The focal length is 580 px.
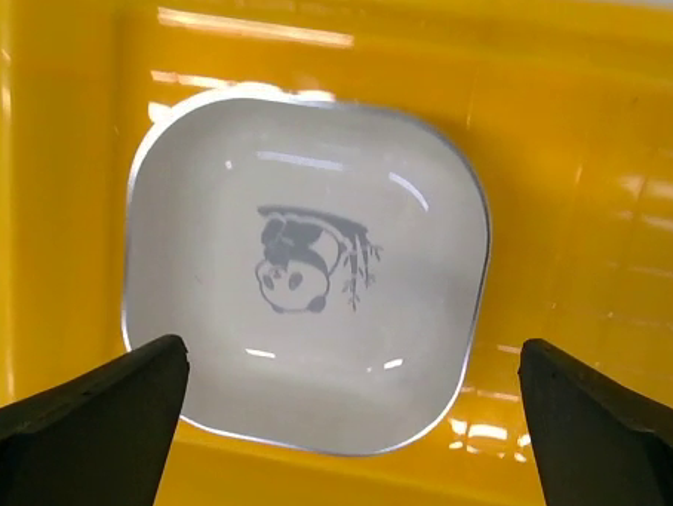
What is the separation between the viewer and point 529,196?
263mm

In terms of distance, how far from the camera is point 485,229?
0.708ft

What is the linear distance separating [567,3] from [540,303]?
0.135 meters

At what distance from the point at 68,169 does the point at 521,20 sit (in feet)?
0.659

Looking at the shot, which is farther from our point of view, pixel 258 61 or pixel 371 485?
pixel 371 485

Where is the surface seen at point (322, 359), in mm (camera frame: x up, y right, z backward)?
(-48, -6, -260)

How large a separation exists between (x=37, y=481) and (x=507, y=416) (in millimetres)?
243

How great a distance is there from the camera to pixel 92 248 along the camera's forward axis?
0.293 meters

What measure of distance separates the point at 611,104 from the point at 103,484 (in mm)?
241

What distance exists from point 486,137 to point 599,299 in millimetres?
93

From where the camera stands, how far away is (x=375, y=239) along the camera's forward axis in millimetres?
245

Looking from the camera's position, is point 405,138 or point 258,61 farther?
point 258,61

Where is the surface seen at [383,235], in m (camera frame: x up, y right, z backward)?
(0.007, 0.020, -0.243)

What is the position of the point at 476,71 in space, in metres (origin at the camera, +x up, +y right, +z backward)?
(0.080, 0.062, -0.255)

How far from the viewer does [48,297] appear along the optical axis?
269 millimetres

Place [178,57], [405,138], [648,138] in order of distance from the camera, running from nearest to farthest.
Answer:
[405,138] → [648,138] → [178,57]

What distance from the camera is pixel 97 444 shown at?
104 millimetres

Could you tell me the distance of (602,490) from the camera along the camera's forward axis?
91 millimetres

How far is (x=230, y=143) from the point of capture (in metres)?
0.237

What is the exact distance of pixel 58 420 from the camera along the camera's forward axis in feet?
0.302

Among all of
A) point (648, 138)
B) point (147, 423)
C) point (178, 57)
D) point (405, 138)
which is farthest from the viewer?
point (178, 57)

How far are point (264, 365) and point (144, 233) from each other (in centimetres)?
7.7

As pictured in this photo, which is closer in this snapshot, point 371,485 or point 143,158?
point 143,158
